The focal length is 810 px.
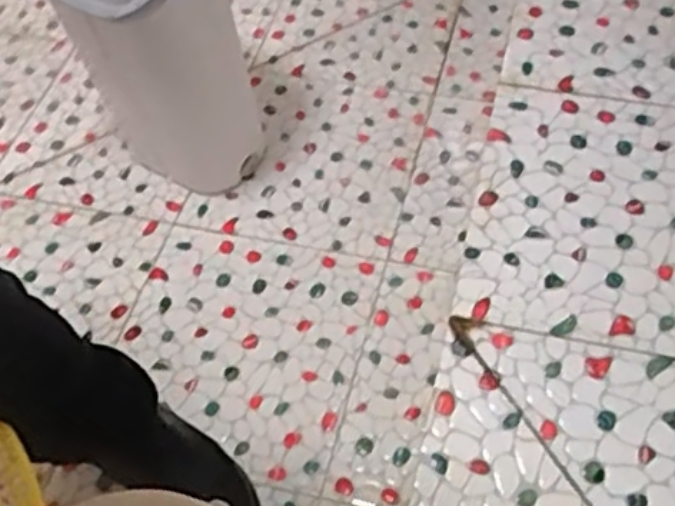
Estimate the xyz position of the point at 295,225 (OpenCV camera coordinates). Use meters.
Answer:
(-0.055, -0.041, 1.109)

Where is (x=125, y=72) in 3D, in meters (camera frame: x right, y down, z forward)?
(-0.247, -0.214, 0.956)

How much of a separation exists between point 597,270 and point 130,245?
63.0 cm

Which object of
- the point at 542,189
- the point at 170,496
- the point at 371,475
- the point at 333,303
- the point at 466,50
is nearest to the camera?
the point at 170,496

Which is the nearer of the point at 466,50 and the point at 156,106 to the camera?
the point at 156,106

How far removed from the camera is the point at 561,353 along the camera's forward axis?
736 millimetres

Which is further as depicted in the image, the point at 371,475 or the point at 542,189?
the point at 371,475

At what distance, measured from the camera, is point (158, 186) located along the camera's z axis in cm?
116.8

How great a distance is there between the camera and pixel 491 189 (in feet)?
2.75

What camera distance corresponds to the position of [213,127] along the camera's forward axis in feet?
3.22

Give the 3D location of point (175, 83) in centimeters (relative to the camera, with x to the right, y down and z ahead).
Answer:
(-19.1, -20.3, 96.4)

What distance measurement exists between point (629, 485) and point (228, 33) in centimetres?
64.0

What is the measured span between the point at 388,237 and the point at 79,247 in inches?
16.34

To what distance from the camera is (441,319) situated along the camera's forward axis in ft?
3.29

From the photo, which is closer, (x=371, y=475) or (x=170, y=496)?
(x=170, y=496)

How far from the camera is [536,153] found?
850 millimetres

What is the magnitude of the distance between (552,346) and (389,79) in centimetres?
61.5

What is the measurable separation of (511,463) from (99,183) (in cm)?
74.1

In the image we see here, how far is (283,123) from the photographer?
121.1cm

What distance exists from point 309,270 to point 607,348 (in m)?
0.44

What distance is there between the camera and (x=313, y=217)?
111.1 centimetres

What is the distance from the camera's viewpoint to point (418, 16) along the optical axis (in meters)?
1.30

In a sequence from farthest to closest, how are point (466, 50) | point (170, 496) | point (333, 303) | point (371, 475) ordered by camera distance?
1. point (466, 50)
2. point (333, 303)
3. point (371, 475)
4. point (170, 496)
